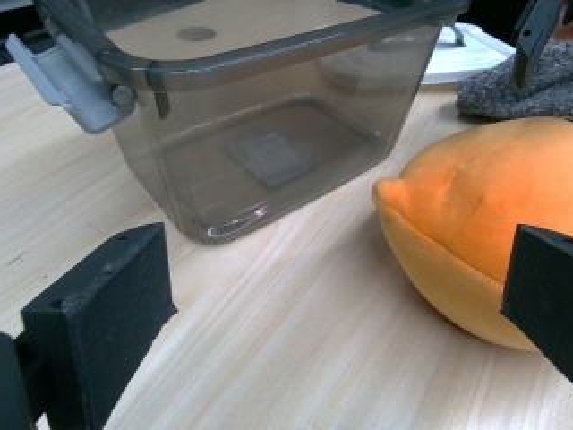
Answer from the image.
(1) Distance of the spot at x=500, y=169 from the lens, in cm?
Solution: Depth: 17 centimetres.
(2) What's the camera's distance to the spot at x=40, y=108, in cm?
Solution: Its depth is about 36 centimetres.
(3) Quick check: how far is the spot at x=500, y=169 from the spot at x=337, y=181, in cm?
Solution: Roughly 14 centimetres.
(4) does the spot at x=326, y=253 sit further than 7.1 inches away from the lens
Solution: yes
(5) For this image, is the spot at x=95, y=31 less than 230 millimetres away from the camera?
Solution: yes
